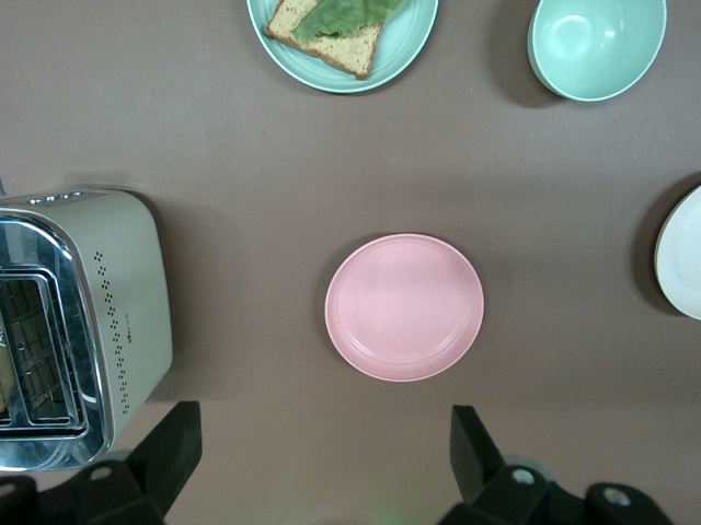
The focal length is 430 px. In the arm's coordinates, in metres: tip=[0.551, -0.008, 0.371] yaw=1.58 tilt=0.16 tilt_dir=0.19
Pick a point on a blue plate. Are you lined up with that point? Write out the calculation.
Blue plate: at (405, 33)
Going straight down, the gripper lands at: (336, 245)
Error right in the picture ≈ 0.082 m
Error up in the picture ≈ 0.234 m
Picture right, in the arm's axes = (cos(yaw), sin(yaw)) = (cos(1.58), sin(1.58)) = (-0.009, 1.000)
Picture up, in the arm's axes = (-sin(yaw), cos(yaw)) = (-1.000, -0.009)
Move = error right × picture right + error up × picture up = 0.082 × (-0.009, 1.000) + 0.234 × (-1.000, -0.009) = (-0.235, 0.080) m
Target = tip + move = (0.551, -0.008) + (-0.235, 0.080) = (0.316, 0.072) m
Distance to move = √((-0.235)² + 0.080²) = 0.248 m
Lined up (within 0.02 m)? 0.248 ≥ 0.02, so no
